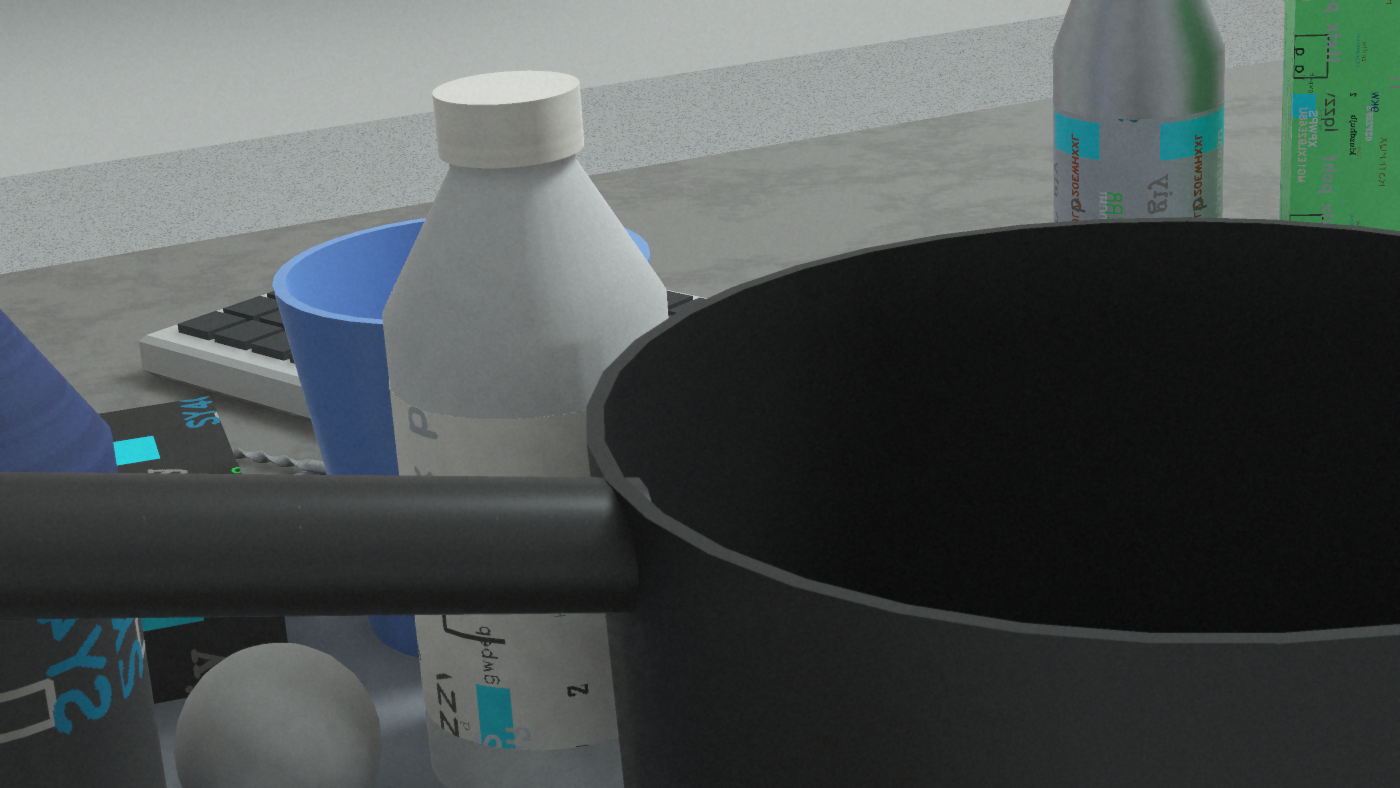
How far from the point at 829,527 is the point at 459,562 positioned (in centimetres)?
14.9

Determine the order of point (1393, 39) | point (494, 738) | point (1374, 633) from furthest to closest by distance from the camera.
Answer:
point (1393, 39), point (494, 738), point (1374, 633)

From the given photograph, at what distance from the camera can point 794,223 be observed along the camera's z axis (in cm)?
92.6

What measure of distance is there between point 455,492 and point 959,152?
670mm

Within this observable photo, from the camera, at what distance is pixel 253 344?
0.77 meters

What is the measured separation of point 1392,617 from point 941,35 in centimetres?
532.4

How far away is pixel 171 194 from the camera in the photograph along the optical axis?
4745mm

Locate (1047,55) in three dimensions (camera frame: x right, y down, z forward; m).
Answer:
(0.791, -0.771, 5.459)

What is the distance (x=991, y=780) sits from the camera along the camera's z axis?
0.33 meters

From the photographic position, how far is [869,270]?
0.49m

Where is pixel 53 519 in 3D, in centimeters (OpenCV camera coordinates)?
(-9.3, 1.8, 34.6)

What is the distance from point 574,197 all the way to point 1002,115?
609mm

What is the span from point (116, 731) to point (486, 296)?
11.1 cm

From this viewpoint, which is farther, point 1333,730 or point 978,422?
point 978,422

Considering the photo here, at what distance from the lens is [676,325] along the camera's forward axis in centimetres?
45.2

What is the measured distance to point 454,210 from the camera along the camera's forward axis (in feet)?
1.59

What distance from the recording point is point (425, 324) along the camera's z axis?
1.585 ft

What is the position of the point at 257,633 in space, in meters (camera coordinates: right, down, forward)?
(-0.106, 0.057, 0.573)

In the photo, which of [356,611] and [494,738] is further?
[494,738]

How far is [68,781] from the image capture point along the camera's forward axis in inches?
16.76

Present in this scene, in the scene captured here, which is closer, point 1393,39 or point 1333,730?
point 1333,730

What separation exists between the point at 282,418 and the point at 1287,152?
316 millimetres

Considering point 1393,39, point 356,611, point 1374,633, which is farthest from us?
point 1393,39
